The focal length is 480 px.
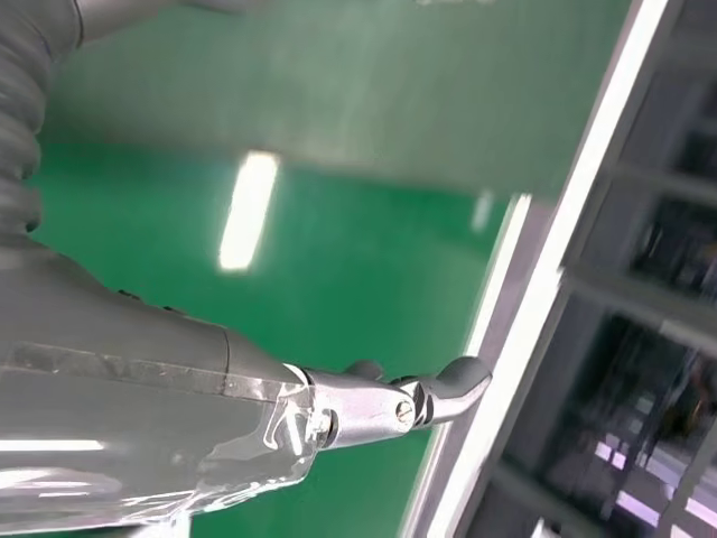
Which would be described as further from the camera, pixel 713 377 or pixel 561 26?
pixel 713 377

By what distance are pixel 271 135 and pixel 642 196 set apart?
250.2 centimetres

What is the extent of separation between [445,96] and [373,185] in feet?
0.31

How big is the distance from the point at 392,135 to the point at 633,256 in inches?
94.57

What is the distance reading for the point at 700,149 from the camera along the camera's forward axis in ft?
7.11

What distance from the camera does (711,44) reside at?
2109 mm

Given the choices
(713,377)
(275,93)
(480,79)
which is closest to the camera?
(275,93)

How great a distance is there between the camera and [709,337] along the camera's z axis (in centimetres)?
208.7

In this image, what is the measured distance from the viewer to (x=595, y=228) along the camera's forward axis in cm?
245.2

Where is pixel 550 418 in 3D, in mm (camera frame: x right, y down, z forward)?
(1031, 802, 2557)

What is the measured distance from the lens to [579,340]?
8.084ft

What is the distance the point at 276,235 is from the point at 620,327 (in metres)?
2.45

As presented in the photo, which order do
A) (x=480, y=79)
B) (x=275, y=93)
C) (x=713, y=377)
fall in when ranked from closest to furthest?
(x=275, y=93)
(x=480, y=79)
(x=713, y=377)

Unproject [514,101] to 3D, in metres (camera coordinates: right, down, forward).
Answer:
(0.152, -0.163, 0.467)

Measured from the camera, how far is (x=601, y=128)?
2.10 metres

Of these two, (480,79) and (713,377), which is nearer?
(480,79)

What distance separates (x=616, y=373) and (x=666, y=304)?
1.390 ft

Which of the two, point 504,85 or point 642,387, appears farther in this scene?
point 642,387

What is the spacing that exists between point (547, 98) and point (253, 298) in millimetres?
363

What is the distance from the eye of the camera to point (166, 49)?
0.24 metres

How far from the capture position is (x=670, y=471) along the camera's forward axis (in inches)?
87.36

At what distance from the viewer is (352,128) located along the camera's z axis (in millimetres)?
346

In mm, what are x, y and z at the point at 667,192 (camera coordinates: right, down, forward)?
(1436, -357, 2213)
